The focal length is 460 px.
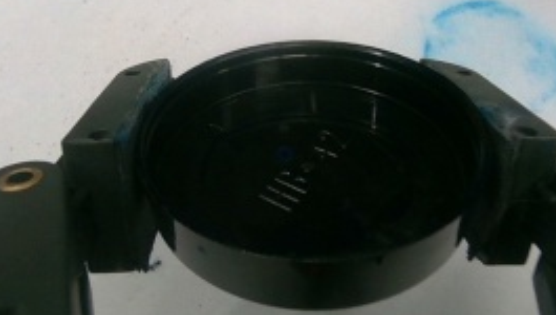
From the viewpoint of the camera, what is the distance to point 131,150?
0.263 ft

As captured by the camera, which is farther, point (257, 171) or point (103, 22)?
point (103, 22)

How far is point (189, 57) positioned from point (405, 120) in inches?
4.01

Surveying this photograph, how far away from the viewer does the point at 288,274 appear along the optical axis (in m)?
0.066

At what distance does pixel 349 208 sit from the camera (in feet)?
0.302

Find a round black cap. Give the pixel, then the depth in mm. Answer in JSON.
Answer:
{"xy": [309, 187], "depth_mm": 96}

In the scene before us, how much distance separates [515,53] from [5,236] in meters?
0.158

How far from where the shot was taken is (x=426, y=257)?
0.235 ft

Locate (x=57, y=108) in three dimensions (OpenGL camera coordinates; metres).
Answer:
(-0.085, 0.019, -0.172)

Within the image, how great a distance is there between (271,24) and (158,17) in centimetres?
4.9

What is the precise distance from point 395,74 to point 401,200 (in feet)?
0.091

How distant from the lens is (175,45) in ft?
0.582

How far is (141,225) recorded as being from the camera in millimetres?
84

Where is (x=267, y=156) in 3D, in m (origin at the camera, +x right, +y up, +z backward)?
(-0.002, 0.000, -0.100)

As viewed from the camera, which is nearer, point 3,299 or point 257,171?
point 3,299

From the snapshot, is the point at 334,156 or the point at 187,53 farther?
the point at 187,53

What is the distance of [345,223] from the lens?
0.090m

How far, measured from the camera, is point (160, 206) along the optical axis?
76mm
